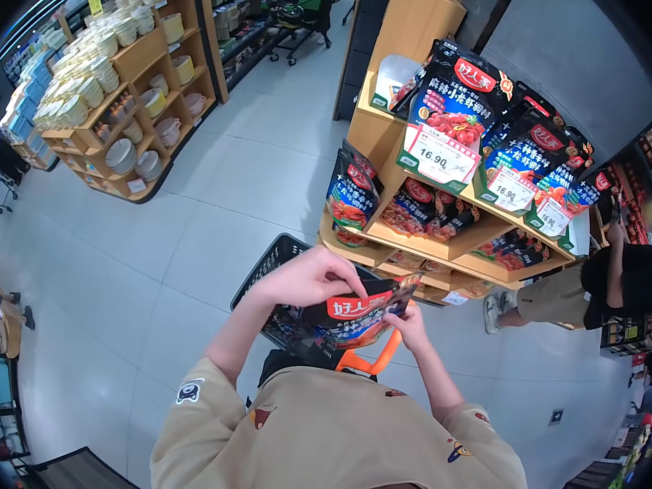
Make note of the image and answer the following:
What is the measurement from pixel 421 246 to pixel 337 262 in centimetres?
68.7

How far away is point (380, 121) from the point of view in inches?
24.86

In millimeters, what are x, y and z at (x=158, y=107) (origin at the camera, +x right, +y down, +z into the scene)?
(-1150, -965, 1255)

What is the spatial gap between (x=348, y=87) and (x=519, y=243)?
68.24 inches

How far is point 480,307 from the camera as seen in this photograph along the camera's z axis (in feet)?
5.257

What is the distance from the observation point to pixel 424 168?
490 millimetres

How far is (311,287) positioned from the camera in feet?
0.872

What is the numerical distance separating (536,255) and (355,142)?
0.801m

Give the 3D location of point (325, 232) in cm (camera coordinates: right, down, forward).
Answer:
(-0.4, -5.7, 119.4)

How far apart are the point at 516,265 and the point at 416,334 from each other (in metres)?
0.764

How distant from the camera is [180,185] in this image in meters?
1.646

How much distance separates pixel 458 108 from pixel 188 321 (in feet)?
5.308

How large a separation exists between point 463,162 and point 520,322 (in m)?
1.631

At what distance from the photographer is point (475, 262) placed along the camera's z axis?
908 mm

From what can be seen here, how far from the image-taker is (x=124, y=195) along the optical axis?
1.441 metres

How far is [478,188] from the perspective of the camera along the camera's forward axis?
51.8 centimetres

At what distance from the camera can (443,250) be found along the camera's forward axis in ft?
2.873

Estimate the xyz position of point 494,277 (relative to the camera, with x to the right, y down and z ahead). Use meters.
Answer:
(0.739, 0.135, 0.910)
